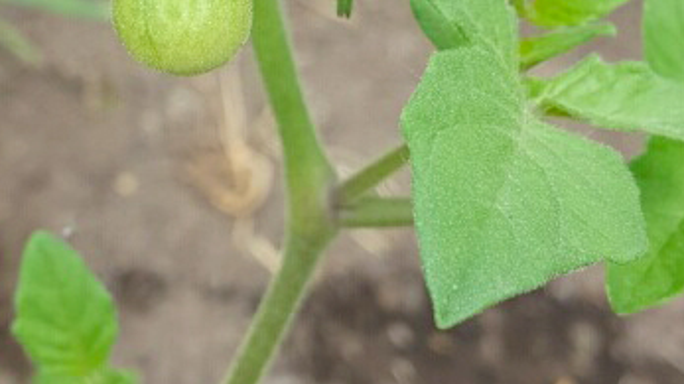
Is the green tomato fruit at less than 4.9 inches from the camera?
Nope.

For this image, determine the depth of point column 450, row 258. (Unit: inches) Just the number.
9.3

Find the distance between point column 625, row 239 and the camera. (Unit: inches) Just the number.
9.8

Range to point column 418, row 121? (Unit: inches) Just the number.
9.6

What distance is point column 476, row 130 from the camera at? (Unit: inches) Just the number.
9.7

Taking depth into account, what's the distance between point column 450, row 258 and the green tomato fruit at pixel column 182, row 8? (Unit: inches) Just the number.
1.9

Can you estimate how far point column 625, row 239 is from point column 418, row 121? (Unit: inches) Just the number.
1.0

